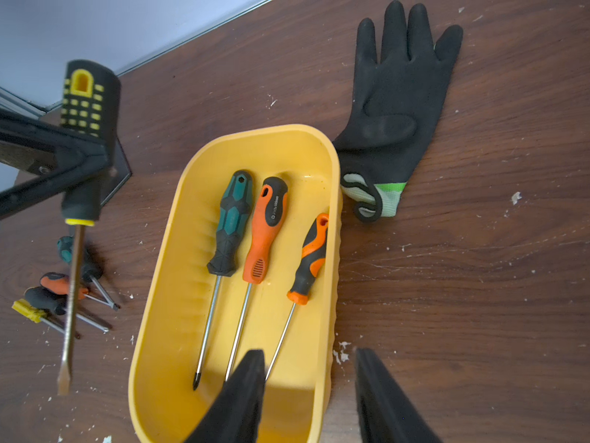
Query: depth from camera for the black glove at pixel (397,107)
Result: Approximately 247 millimeters.
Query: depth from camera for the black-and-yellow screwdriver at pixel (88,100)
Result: Approximately 156 millimeters.
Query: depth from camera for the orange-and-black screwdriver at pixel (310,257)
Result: Approximately 221 millimeters.
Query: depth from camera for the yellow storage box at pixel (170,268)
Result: Approximately 238 millimeters.
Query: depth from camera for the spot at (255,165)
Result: Approximately 269 millimeters.
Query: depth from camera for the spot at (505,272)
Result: Approximately 185 millimeters.
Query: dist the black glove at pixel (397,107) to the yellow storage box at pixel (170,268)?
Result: 267 millimeters or so.
